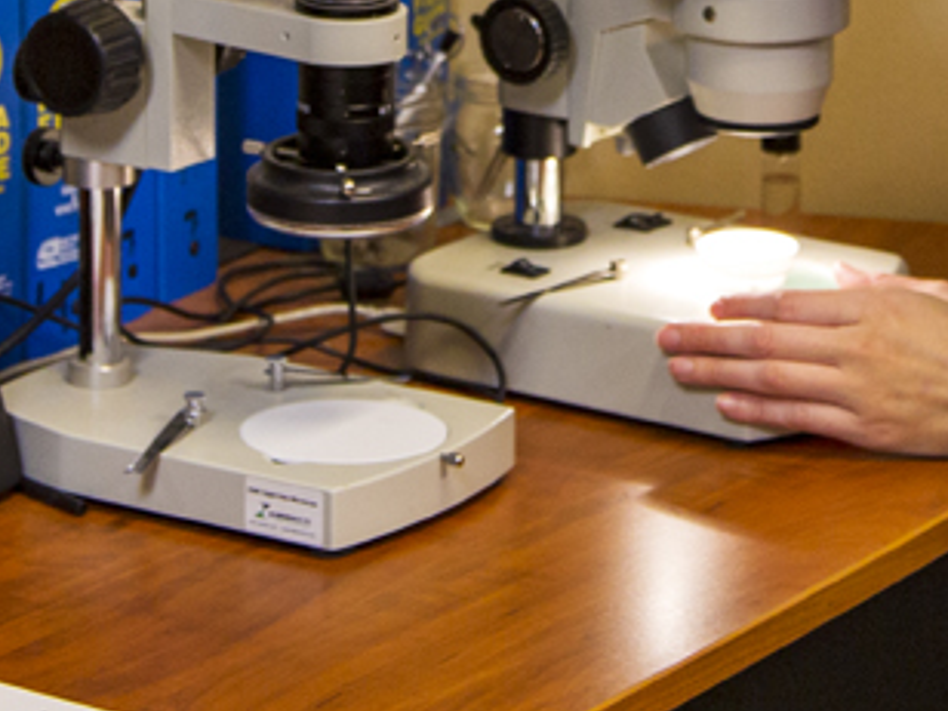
the stereo microscope seen at [684, 32] further than 9 feet from cam
no
Could you check if the white circular stage plate seen at [343, 432] is closer to the camera than 3.7 feet?
no
Is the gap between the camera and pixel [937, 447] smaller than 4 feet?
no
